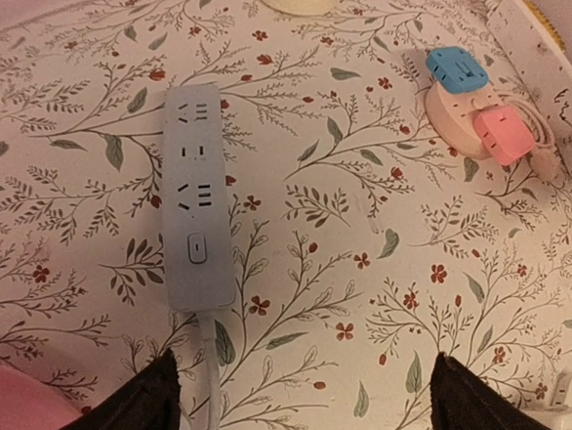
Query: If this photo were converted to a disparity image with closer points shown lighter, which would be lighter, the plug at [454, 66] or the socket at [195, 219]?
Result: the socket
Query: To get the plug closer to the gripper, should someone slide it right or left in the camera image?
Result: left
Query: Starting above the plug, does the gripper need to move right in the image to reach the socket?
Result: no
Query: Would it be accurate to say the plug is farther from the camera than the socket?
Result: yes
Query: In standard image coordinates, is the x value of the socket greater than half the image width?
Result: no
